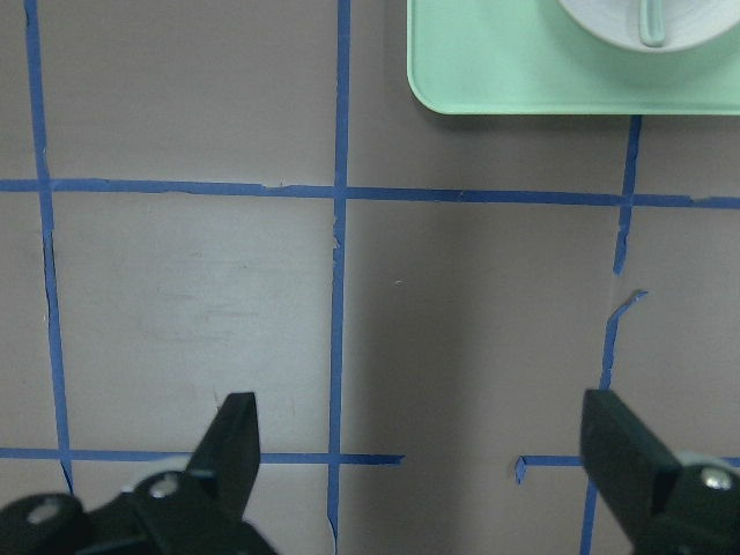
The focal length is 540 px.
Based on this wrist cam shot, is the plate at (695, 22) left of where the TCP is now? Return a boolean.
False

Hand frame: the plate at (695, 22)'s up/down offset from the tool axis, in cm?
17.6 up

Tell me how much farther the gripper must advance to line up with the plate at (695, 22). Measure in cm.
30.0

